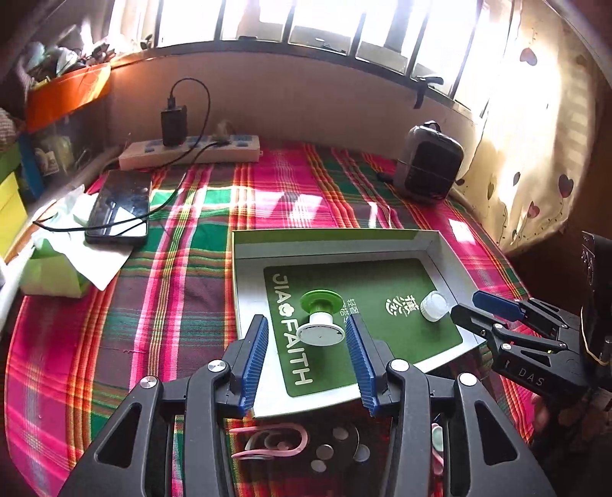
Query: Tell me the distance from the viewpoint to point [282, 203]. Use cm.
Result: 29.2 centimeters.
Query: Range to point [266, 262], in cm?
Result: 21.9 centimeters.
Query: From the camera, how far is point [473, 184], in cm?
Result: 52.0 centimeters.
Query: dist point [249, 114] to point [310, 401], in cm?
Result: 49.6 centimeters.
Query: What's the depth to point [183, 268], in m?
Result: 0.195 meters.
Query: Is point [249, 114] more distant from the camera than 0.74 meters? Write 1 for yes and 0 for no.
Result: 0
